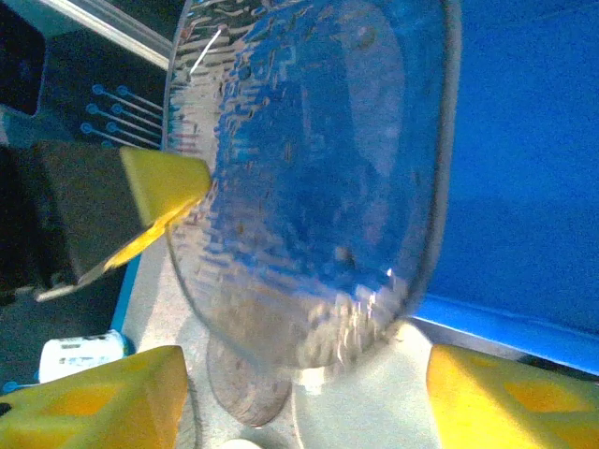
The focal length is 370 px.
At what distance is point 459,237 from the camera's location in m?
0.272

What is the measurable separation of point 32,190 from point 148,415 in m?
0.124

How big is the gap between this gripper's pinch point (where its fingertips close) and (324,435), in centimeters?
26.4

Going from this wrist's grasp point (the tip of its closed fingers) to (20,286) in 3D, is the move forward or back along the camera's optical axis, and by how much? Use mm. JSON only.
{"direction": "forward", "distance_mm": 55}

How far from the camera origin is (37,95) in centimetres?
18.0

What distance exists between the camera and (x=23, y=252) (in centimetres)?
14.8

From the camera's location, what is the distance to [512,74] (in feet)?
0.883

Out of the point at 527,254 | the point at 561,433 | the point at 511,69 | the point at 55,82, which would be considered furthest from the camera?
the point at 55,82

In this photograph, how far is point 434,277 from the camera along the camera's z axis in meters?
0.279

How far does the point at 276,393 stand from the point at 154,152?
28.8 cm

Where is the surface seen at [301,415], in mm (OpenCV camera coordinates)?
(1, 167, 323)

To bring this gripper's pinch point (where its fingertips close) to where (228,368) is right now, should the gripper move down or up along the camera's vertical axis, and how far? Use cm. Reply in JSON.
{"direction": "down", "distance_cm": 12.5}

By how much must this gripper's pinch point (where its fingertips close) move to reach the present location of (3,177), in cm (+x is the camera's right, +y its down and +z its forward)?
(-12.1, -5.5, 5.2)

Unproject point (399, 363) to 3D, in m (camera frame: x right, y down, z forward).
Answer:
(0.077, 0.105, 0.284)

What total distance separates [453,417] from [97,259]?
0.138 meters

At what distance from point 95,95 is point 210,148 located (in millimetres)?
603

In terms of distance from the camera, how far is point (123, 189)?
0.149 m

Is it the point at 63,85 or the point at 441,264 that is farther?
the point at 63,85

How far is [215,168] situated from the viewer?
0.609ft

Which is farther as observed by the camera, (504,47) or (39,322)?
(39,322)

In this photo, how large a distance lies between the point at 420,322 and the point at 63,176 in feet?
0.823

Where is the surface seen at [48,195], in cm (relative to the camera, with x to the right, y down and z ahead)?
(-10.3, -1.4, 14.8)

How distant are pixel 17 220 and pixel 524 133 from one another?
11.81 inches

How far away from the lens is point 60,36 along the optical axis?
612mm

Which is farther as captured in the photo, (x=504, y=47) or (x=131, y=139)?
(x=131, y=139)

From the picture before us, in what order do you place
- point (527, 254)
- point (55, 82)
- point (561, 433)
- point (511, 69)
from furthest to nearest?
point (55, 82), point (511, 69), point (527, 254), point (561, 433)

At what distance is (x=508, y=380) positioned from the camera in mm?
70
